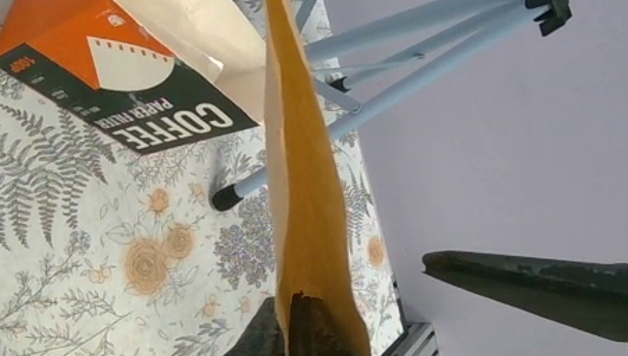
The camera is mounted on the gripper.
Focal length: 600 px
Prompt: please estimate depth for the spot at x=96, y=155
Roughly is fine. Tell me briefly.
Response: Around 18 in.

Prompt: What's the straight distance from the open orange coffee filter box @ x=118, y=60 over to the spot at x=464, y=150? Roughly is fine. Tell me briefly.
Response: Close to 20 in.

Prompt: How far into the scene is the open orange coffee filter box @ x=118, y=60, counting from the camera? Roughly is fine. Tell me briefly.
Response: About 15 in.

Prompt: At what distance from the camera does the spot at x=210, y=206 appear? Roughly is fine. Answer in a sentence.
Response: Its depth is about 21 in.

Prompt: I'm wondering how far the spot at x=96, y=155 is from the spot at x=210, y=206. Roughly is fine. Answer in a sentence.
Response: I'd say 5 in.

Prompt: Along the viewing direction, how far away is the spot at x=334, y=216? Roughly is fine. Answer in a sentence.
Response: The camera is 5 in from the spot at x=334, y=216.

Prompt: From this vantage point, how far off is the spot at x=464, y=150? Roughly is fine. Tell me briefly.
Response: Roughly 31 in from the viewpoint.

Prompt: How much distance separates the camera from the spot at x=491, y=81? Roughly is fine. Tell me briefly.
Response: Estimated at 29 in.

